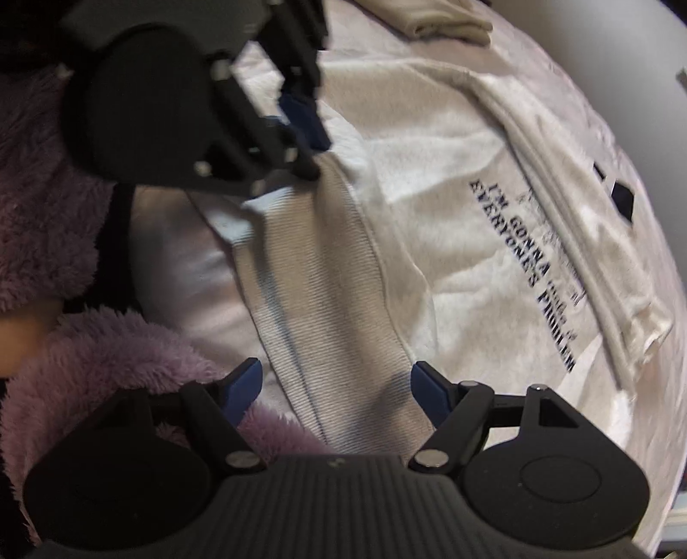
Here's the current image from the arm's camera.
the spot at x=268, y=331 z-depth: 0.182 metres
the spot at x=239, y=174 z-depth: 0.105 metres
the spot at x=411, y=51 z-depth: 0.344 metres
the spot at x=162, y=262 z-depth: 0.180 metres
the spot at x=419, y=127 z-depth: 0.279 metres
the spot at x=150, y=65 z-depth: 0.051 metres
